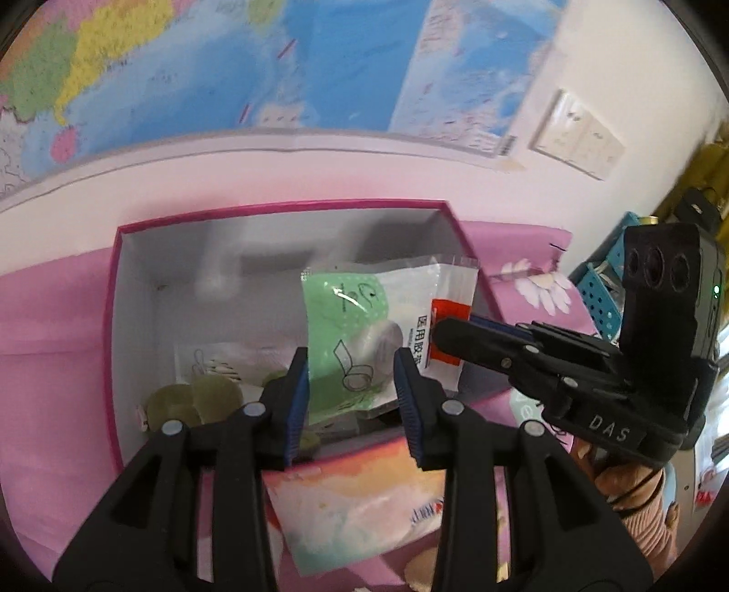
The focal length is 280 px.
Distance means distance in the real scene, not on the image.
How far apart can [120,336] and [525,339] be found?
249 mm

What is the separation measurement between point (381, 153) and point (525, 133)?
16.9 centimetres

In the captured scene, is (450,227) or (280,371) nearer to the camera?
(280,371)

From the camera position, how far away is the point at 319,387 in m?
0.11

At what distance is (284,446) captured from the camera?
68 millimetres

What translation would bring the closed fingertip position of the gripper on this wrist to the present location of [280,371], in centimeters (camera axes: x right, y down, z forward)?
(-5.7, 3.2, 7.9)

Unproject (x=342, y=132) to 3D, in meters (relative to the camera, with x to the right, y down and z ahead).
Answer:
(-0.008, -0.121, 0.198)

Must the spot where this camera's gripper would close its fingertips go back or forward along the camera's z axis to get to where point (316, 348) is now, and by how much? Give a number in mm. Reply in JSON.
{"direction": "back", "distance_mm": 23}

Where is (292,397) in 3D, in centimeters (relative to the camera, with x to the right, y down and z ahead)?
(-2.1, 3.8, 8.8)

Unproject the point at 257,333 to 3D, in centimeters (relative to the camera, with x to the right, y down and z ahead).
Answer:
(-8.6, 4.2, 23.8)

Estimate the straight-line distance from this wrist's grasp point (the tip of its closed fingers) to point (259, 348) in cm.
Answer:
12.1

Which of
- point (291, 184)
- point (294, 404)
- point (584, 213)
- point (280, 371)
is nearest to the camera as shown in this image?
point (294, 404)

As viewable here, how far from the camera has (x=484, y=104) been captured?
0.639ft

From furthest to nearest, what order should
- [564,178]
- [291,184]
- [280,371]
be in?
[564,178] > [291,184] > [280,371]

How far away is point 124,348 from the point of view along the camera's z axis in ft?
0.46

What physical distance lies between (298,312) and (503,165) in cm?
27.6

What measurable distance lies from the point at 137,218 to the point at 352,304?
22.7 centimetres

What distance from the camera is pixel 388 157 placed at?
23.1 cm

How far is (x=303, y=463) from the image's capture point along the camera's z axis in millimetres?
124

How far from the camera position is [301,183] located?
232mm

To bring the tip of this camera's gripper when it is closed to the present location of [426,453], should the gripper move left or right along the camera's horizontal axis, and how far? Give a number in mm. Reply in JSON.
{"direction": "right", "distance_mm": 20}

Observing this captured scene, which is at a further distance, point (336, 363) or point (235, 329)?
point (235, 329)

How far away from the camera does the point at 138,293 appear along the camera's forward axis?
18.1cm

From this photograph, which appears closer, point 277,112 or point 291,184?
point 277,112

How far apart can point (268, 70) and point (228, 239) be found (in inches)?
5.24

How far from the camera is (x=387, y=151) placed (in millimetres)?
224
